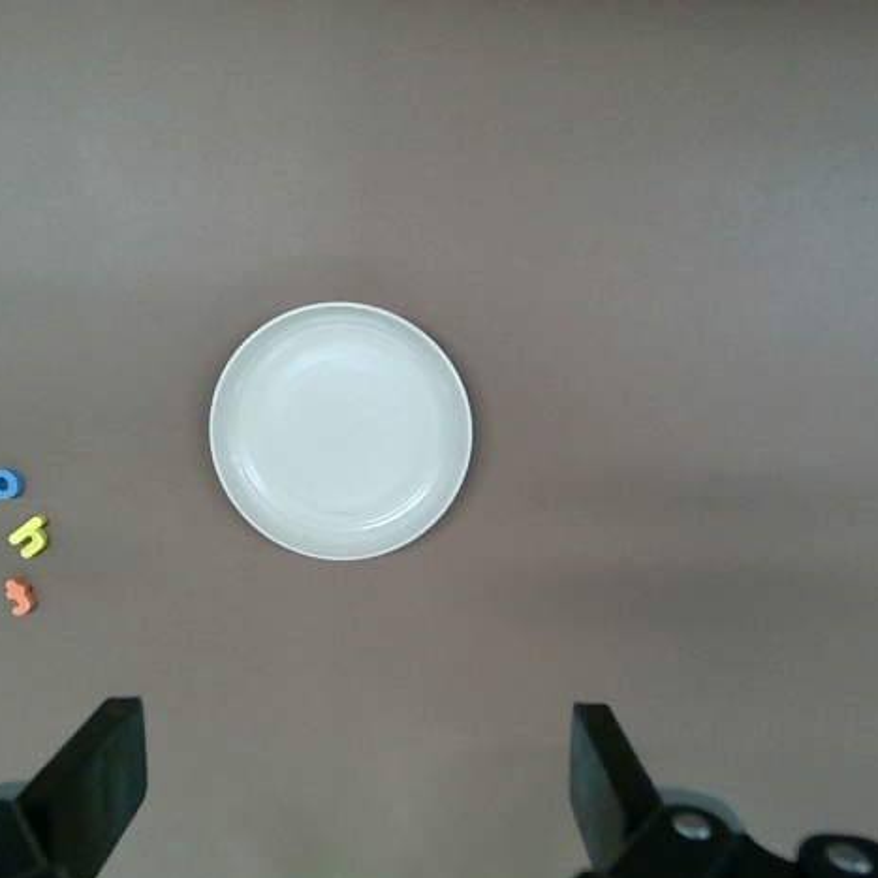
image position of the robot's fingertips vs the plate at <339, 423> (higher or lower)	Lower.
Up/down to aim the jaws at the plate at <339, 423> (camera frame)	Up.
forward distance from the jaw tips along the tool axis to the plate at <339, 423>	0.41 meters.
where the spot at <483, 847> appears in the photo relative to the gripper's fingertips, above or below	Below.
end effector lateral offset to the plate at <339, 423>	0.04 meters to the left.
